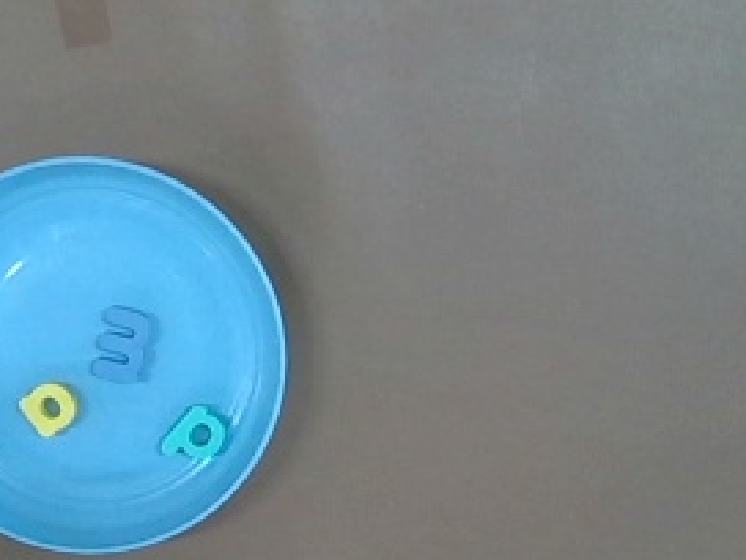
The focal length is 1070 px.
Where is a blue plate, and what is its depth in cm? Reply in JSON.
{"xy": [86, 328], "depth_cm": 54.0}
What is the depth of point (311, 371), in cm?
54.5
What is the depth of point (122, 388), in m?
0.544
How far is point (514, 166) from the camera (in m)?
0.530
